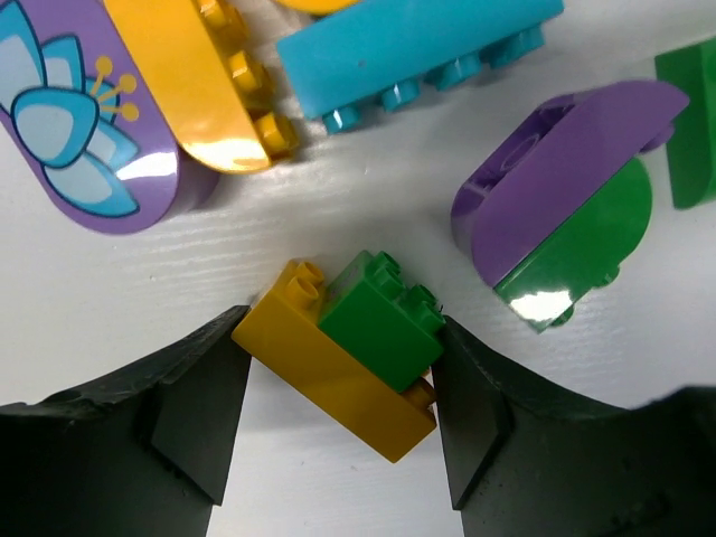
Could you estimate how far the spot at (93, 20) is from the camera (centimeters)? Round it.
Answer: approx. 10 centimeters
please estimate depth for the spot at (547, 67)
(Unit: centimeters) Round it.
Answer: approx. 13 centimeters
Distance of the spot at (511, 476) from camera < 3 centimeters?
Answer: no
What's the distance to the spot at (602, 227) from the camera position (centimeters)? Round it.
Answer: approx. 11 centimeters
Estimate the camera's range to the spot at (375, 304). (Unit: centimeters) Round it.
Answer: approx. 12 centimeters
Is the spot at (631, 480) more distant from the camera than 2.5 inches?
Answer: no
